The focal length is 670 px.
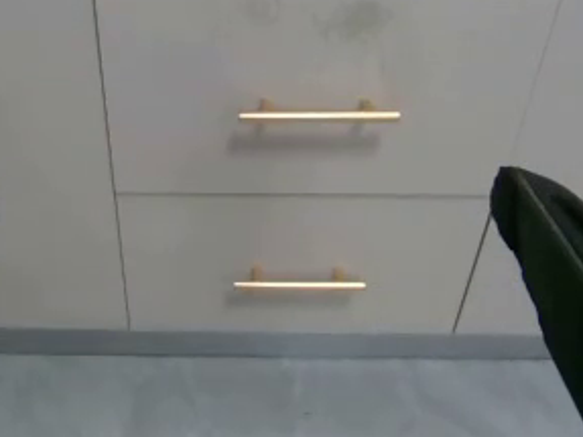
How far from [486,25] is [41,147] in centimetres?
46.2

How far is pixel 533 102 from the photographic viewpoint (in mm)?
724

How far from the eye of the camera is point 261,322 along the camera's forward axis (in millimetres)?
911

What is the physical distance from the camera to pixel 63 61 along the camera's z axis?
2.018ft

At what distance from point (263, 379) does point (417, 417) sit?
0.198 meters

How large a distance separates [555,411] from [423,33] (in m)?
0.535

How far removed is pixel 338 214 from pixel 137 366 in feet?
1.115

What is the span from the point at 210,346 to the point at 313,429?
17.9 centimetres

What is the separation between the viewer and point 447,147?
2.449ft

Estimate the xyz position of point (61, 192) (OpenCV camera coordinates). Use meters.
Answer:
(-0.257, -0.029, 0.715)

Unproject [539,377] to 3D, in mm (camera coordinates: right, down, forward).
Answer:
(323, 210, 940)

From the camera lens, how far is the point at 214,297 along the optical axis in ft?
2.836

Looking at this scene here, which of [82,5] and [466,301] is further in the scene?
[466,301]

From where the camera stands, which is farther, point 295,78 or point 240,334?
point 240,334

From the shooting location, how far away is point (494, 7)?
64.8 cm

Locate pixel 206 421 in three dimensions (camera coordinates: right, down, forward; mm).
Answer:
(-108, 252, 823)

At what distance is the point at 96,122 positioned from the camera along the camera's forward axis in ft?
2.182

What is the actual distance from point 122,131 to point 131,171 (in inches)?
2.12

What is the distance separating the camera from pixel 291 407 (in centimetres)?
85.3

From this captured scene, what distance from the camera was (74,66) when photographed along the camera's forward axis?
61.8 centimetres
